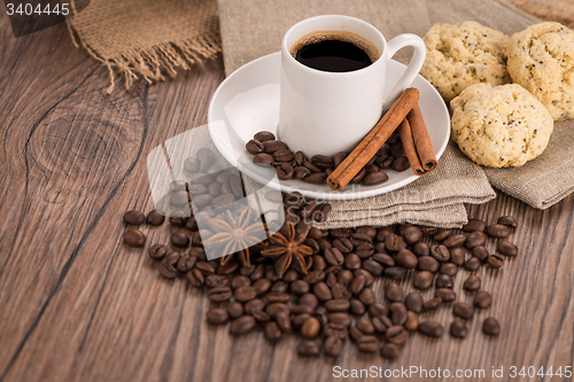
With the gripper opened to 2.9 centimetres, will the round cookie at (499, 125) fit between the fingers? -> No
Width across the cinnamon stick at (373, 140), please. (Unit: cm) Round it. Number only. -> 1
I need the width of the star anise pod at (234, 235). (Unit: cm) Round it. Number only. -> 3
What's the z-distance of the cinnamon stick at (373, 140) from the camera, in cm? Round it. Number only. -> 35
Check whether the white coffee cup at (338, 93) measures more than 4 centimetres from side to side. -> Yes
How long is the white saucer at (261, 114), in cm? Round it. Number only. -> 14
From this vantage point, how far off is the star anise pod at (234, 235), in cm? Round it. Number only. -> 33
